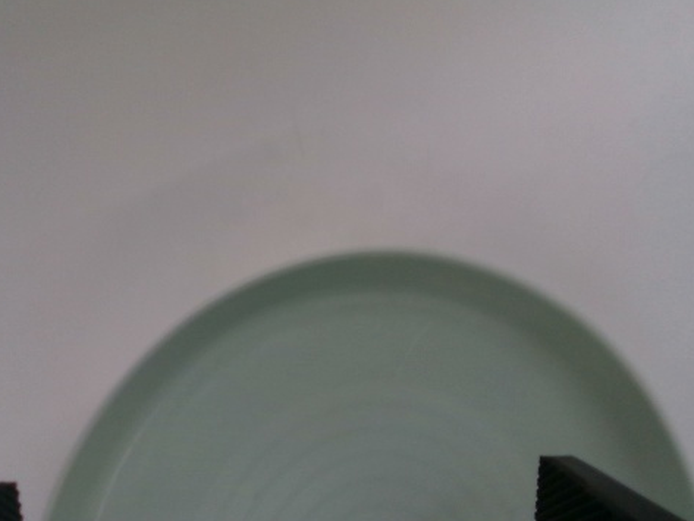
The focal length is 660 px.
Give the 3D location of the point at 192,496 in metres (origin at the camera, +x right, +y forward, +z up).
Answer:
(-0.043, 0.185, -0.066)

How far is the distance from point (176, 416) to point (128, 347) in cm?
2.8

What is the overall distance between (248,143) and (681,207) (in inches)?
5.16

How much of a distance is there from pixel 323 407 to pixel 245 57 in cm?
11.1

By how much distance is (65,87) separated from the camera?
205 mm

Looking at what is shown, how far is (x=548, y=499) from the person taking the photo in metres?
0.113

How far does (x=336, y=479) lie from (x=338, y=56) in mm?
127

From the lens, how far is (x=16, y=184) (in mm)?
200

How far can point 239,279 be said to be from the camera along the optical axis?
7.89 inches

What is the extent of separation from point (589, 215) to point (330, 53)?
0.092m

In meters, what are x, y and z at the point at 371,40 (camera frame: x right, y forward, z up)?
(0.008, 0.205, 0.068)

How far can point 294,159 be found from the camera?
0.672 ft

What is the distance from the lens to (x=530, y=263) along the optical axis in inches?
7.78

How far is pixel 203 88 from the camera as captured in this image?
8.18 inches

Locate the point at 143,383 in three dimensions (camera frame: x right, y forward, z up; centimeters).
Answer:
(-5.8, 18.5, -3.5)

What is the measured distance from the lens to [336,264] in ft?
0.637

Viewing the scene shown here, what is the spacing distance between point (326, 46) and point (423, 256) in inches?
2.87

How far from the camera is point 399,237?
0.197 metres
